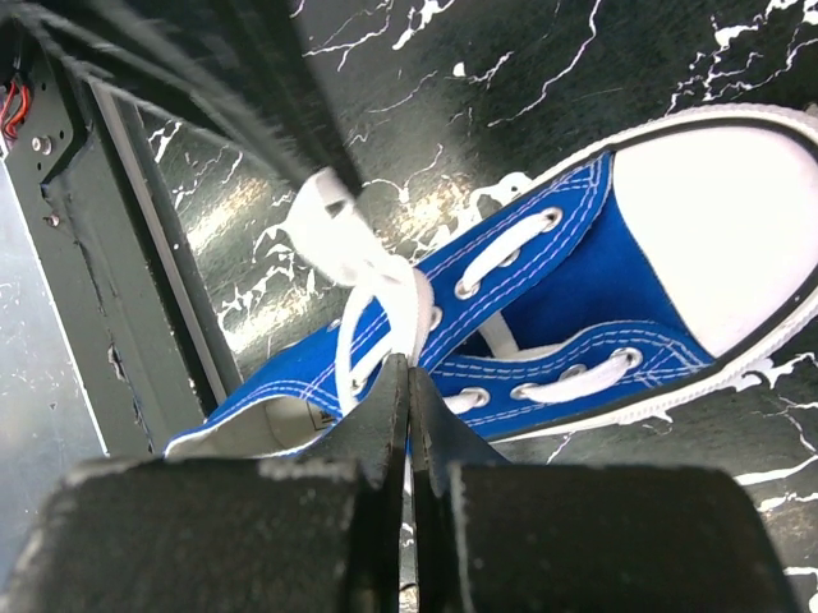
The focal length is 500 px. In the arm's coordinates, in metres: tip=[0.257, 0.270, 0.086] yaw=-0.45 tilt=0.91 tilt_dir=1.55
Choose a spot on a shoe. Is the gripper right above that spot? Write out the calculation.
Shoe: at (646, 268)
Spot straight below the gripper: (417, 373)
Offset right in the picture: about 0.063 m
Offset up in the picture: about 0.031 m
Picture right, in the arm's axes = (cos(yaw), sin(yaw)) = (cos(-0.45), sin(-0.45)) = (0.900, -0.435)
Picture up, in the arm's axes = (-sin(yaw), cos(yaw)) = (0.435, 0.900)
Move = offset right * picture right + offset up * picture up = 0.063 * (0.900, -0.435) + 0.031 * (0.435, 0.900) = (0.070, 0.000) m
Goal = tip + move = (0.257, 0.270) + (0.070, 0.000) = (0.327, 0.270) m
Length of the move = sqrt(0.070^2 + 0.000^2) = 0.070 m
Lined up (within 0.02 m)? 0.070 >= 0.02, so no
